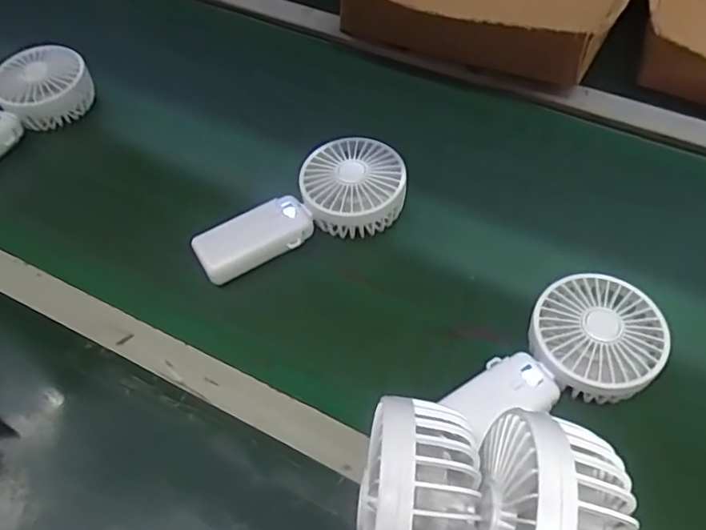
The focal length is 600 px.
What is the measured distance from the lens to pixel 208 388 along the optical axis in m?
0.419

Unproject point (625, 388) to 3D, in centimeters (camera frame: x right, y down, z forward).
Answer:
(17.6, 8.0, 38.5)

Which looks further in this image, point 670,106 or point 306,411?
point 670,106

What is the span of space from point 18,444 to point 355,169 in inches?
12.43

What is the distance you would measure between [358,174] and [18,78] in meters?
0.361

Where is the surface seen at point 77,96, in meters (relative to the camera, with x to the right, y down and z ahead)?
(-0.272, -0.166, 0.588)

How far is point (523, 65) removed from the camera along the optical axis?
0.608 metres

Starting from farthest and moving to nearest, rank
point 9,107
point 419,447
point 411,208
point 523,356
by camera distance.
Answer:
point 9,107 > point 411,208 > point 523,356 > point 419,447

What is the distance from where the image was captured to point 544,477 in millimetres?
209

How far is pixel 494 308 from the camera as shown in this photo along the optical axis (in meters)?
0.476

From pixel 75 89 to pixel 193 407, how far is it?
1.188 feet

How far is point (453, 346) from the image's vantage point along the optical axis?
46.2 centimetres

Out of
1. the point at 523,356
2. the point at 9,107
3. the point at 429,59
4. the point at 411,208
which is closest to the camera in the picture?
the point at 523,356

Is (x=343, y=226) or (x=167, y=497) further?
(x=343, y=226)

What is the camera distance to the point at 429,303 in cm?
47.5

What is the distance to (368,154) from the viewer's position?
1.667 ft

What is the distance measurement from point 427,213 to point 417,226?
1.6cm

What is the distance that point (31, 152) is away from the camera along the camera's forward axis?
587 millimetres

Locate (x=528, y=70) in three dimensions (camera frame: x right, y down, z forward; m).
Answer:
(0.180, -0.198, 0.610)

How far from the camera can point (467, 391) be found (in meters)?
0.401

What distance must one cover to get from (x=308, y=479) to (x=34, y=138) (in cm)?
44.5

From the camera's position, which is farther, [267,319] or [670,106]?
[670,106]

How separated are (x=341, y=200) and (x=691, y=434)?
0.307 meters
